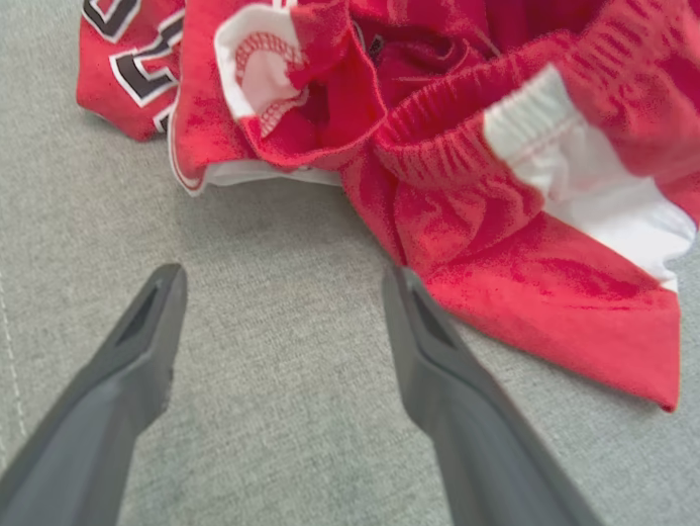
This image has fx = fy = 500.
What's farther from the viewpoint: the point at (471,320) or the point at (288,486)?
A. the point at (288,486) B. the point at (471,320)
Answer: B
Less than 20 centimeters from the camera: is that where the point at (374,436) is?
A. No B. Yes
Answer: B
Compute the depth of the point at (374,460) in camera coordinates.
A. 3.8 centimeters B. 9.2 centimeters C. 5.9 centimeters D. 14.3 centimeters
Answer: D
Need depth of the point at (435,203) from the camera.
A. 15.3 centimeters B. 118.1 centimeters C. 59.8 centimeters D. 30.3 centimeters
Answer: A
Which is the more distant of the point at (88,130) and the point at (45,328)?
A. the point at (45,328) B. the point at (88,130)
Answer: B
